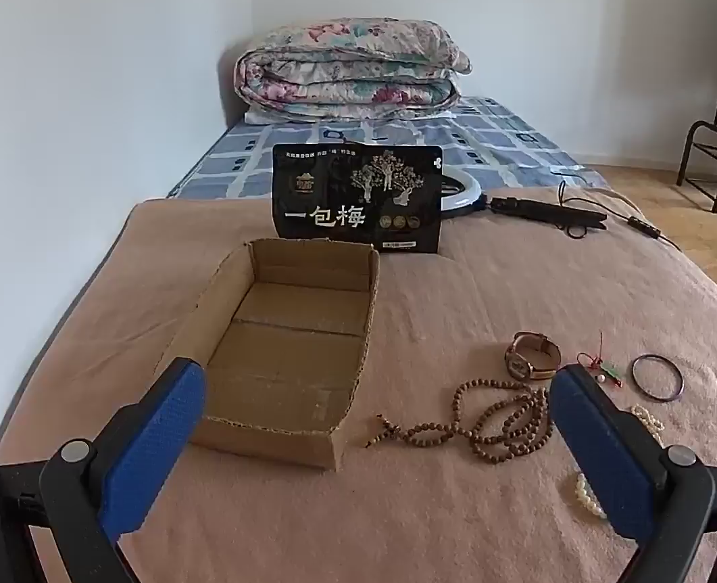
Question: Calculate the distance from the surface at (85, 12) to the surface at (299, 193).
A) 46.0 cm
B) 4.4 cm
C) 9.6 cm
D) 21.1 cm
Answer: A

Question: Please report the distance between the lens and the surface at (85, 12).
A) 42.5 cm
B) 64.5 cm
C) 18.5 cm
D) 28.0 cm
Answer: A

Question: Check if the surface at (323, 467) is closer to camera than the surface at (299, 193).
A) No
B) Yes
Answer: B

